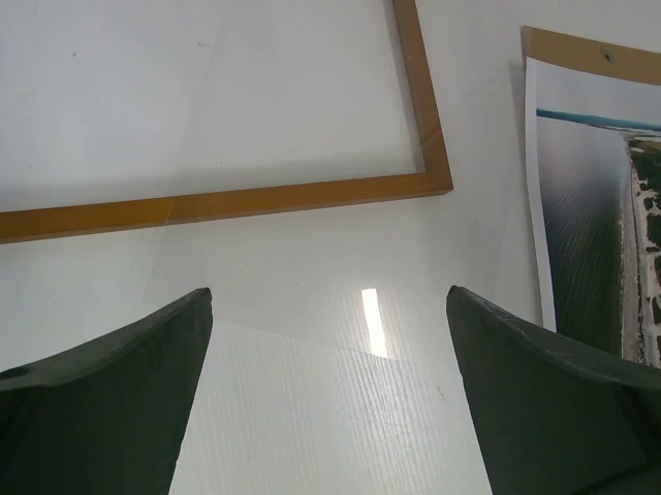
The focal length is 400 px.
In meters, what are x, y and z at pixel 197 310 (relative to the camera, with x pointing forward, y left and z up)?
(0.134, 0.045, -0.020)

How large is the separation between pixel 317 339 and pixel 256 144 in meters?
0.183

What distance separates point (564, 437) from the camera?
0.249ft

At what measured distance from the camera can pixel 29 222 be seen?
0.301 metres

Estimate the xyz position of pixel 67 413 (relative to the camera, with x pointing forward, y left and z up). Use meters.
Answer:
(0.070, 0.047, -0.028)

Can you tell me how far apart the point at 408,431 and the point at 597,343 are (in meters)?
0.234

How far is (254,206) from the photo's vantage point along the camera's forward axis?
346mm

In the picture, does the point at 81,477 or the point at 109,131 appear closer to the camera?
the point at 81,477

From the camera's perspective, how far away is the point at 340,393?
1.161ft

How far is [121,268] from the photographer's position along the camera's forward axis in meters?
0.322

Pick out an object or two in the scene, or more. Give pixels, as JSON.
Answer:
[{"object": "clear pane", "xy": [341, 414]}]

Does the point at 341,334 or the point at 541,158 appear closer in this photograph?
the point at 341,334

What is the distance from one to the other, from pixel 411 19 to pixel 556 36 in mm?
193

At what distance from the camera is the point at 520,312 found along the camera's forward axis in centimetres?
41.2

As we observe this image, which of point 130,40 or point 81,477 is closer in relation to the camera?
point 81,477

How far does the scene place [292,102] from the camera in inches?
14.96

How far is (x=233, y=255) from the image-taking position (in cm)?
34.7

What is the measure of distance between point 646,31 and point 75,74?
2.170ft
